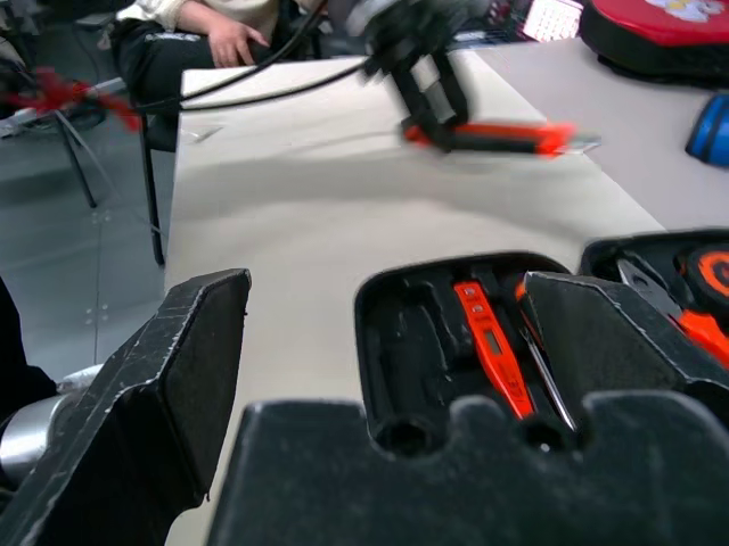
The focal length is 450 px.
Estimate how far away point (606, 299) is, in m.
0.07
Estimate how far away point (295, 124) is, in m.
0.46
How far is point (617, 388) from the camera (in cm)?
7.1
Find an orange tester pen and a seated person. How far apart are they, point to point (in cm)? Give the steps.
Orange tester pen: pixel (490, 340), depth: about 24.7 cm
Seated person: pixel (216, 30), depth: about 97.4 cm
Gap in the image plane: about 69.3 cm
Depth gap = 97.4 - 24.7 = 72.7 cm
Total distance = sqrt(gap in the image plane^2 + depth gap^2) = sqrt(69.3^2 + 72.7^2) = 100.4 cm
